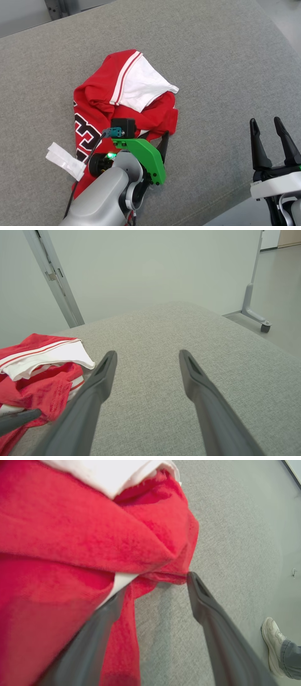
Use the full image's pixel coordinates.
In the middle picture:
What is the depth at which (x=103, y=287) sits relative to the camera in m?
0.693

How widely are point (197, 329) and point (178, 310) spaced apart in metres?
0.122

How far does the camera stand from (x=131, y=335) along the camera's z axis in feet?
1.157

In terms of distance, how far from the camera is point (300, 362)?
0.865ft

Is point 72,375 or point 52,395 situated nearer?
point 52,395

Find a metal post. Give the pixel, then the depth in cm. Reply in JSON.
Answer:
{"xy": [51, 277], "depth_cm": 60.3}

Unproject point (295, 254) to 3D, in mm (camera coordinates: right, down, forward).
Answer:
(2248, -1366, 2369)

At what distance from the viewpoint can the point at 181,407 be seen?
0.205m

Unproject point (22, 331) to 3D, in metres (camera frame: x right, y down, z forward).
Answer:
(-0.591, -0.051, 0.664)

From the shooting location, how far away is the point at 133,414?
201mm

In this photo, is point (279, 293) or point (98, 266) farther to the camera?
point (279, 293)

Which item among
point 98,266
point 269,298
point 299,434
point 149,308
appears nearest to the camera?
point 299,434

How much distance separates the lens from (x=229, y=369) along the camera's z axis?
24.9 cm

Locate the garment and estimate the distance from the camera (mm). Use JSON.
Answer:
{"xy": [35, 387], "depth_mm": 195}

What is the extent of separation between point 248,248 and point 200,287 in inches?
12.43

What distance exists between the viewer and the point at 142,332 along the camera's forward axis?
0.359 m

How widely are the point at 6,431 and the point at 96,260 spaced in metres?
0.659

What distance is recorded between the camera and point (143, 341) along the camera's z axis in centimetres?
32.7

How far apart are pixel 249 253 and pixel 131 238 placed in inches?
25.31
